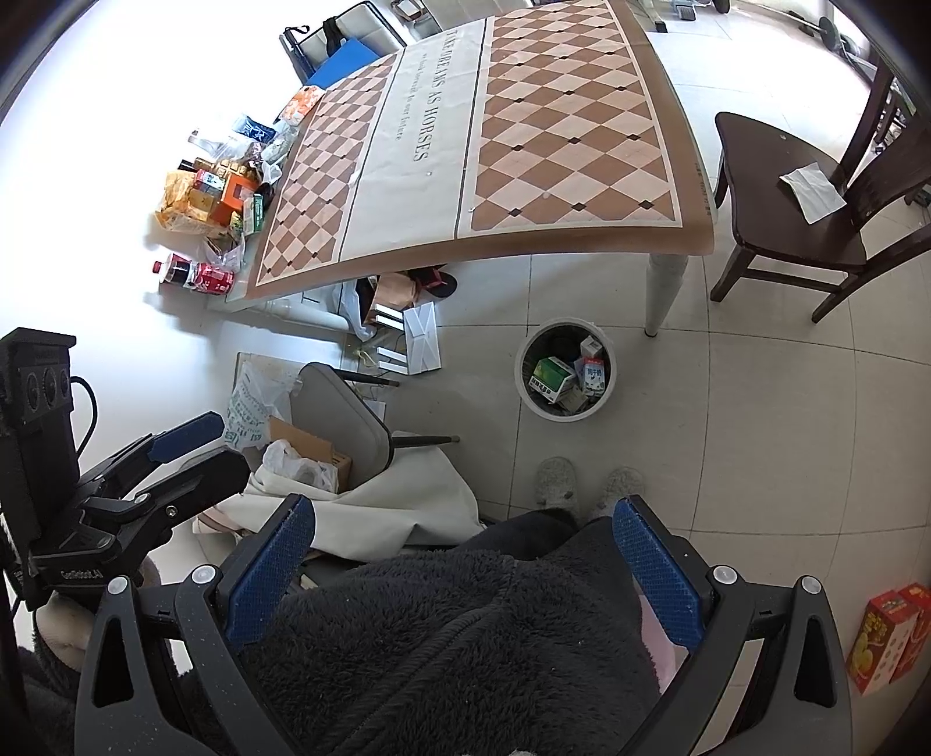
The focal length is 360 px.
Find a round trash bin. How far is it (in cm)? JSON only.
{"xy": [564, 332], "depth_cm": 87.1}
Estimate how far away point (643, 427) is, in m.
0.946
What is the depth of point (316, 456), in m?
0.763
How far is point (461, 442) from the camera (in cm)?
121.1
